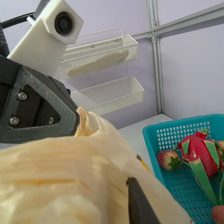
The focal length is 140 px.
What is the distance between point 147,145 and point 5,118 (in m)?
0.345

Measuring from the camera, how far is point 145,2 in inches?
24.19

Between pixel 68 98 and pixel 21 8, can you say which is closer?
pixel 68 98

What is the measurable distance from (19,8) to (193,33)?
637 mm

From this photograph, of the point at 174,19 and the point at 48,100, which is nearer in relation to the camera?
the point at 48,100

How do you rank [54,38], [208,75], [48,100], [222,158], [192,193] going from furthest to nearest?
[208,75] > [222,158] > [192,193] > [54,38] > [48,100]

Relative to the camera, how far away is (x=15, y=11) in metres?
0.496

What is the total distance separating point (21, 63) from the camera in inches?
5.40

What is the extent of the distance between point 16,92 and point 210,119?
20.45 inches

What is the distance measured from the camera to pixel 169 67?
2.146 ft

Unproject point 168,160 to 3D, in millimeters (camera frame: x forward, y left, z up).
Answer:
(410, -161, -128)

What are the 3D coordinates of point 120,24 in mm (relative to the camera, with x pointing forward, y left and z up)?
(611, -37, 370)

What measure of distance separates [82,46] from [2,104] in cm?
52.3

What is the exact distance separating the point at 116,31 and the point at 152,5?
19.7cm

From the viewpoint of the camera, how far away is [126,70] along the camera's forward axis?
26.48 inches

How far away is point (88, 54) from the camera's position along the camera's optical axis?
594 mm

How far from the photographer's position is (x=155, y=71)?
0.720m

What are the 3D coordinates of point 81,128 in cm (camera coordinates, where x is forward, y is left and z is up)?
(9.7, 2.2, -1.0)

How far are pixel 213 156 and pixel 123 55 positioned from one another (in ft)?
1.318

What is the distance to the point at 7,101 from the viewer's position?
0.406ft

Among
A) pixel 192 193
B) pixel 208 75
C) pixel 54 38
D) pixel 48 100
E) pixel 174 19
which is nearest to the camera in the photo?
pixel 48 100

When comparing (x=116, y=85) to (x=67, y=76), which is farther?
(x=116, y=85)

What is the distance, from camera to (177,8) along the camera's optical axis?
511 millimetres
